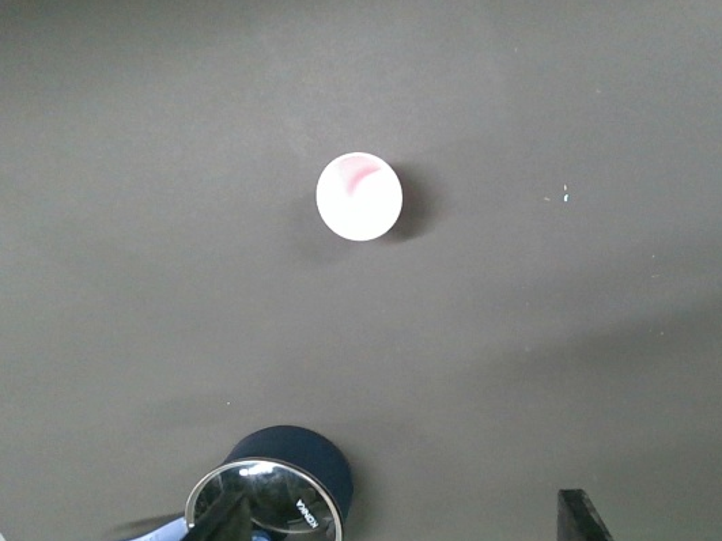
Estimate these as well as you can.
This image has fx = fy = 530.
- Where in the image do you see a dark blue pot, and how far from the camera (in millimeters)? Answer "N/A" if you can't see it.
- (288, 485), 551 mm
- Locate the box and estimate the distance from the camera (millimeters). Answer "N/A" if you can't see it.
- N/A
